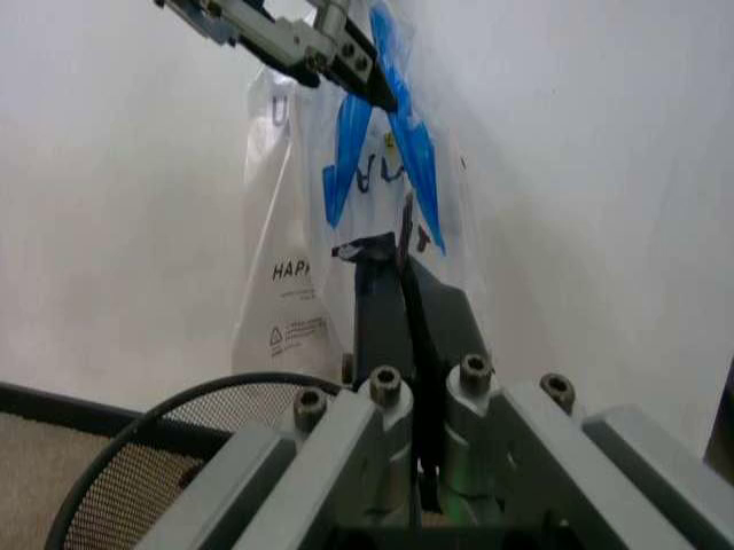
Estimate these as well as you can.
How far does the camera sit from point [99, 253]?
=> 61.0cm
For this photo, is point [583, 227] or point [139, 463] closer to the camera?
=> point [583, 227]
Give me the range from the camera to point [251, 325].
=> 44.4cm
